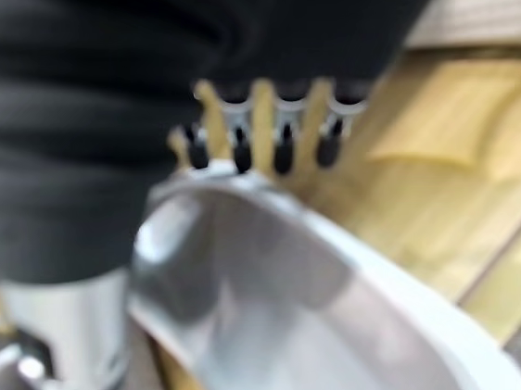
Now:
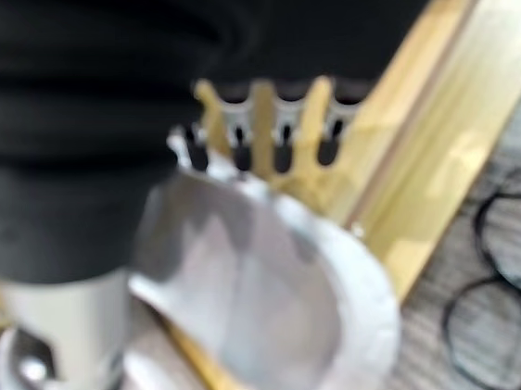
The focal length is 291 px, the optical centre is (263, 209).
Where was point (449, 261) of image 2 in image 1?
hidden
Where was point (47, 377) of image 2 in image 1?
on the gripper
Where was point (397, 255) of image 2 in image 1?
hidden
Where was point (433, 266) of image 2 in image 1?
hidden
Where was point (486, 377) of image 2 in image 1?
out of view
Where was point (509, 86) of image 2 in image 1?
out of view
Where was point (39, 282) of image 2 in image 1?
on the gripper
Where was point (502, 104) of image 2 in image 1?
out of view
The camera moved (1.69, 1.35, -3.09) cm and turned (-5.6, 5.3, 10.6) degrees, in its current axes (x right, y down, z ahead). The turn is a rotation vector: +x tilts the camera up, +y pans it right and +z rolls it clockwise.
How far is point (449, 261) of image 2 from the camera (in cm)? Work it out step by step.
Match in image 1: hidden, so can't triangulate
Depth by eye: about 38.1 cm
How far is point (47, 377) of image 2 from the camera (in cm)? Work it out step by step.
Match in image 1: it moves with the camera, so can't triangulate
Depth by eye: about 10.8 cm
